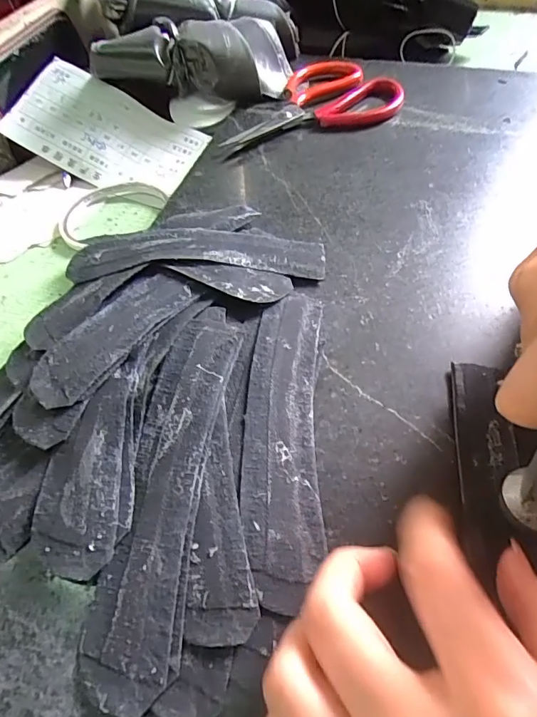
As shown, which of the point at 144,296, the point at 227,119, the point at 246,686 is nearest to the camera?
the point at 246,686

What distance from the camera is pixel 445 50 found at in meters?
0.502

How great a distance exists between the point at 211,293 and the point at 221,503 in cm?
12.2

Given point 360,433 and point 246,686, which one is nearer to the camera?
point 246,686

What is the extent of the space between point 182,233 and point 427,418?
18.9 centimetres

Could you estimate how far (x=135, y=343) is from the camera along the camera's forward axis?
237mm

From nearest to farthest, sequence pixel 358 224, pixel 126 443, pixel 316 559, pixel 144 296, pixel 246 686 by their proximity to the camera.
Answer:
pixel 246 686 → pixel 316 559 → pixel 126 443 → pixel 144 296 → pixel 358 224

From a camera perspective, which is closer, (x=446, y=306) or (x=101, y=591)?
(x=101, y=591)

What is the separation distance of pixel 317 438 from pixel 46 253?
0.271m

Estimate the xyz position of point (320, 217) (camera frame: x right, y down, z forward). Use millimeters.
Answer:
(38, -102, 319)

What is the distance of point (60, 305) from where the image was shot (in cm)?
26.7

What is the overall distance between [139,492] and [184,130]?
34.3cm

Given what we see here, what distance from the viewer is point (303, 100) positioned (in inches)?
15.97

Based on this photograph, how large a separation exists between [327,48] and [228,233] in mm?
362

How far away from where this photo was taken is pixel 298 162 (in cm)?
36.2

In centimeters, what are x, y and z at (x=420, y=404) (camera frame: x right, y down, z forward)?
(7.8, 2.4, 22.8)

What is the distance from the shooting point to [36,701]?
0.534 feet

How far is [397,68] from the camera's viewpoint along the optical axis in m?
0.466

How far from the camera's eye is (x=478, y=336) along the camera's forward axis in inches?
9.83

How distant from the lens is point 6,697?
0.164 m

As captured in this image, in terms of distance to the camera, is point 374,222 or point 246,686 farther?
point 374,222

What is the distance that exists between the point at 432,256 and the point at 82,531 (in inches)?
10.03

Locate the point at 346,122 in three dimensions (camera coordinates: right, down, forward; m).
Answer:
(0.068, -0.207, 0.389)
